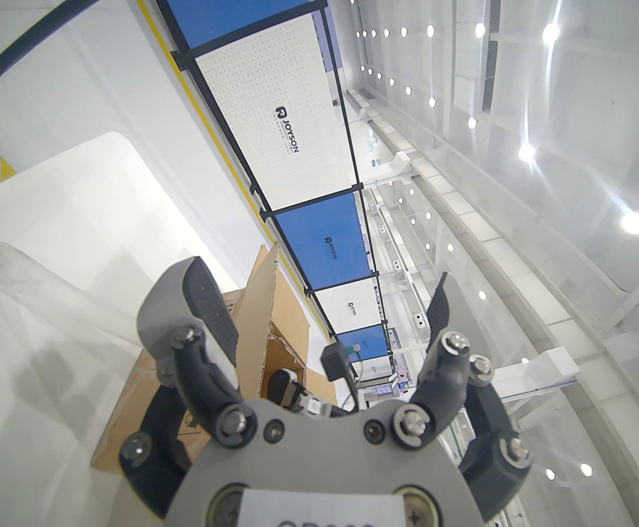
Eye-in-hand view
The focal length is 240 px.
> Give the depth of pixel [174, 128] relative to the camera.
151 centimetres
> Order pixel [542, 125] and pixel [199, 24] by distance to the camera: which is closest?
pixel [199, 24]
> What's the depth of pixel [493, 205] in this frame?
790 centimetres
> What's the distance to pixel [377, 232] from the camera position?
1037 centimetres
